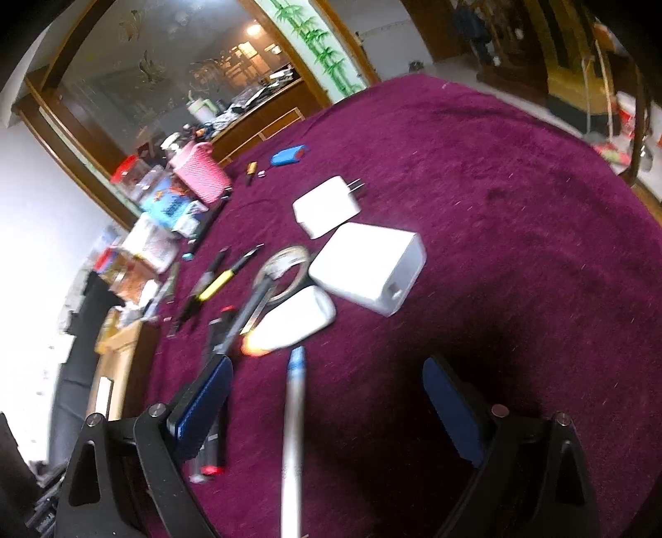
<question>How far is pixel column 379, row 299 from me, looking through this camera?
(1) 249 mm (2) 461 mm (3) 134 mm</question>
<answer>(3) 134 mm</answer>
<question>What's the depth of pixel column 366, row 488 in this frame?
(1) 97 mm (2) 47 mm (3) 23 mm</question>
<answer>(1) 97 mm</answer>
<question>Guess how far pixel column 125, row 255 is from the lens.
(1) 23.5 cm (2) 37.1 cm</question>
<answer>(2) 37.1 cm</answer>
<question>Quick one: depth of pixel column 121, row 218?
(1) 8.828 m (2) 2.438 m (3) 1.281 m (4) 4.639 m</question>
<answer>(3) 1.281 m</answer>
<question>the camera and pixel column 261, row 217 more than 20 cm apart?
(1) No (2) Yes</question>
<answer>(2) Yes</answer>
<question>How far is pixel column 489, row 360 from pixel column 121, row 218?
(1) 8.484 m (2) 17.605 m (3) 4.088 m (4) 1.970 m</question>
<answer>(4) 1.970 m</answer>
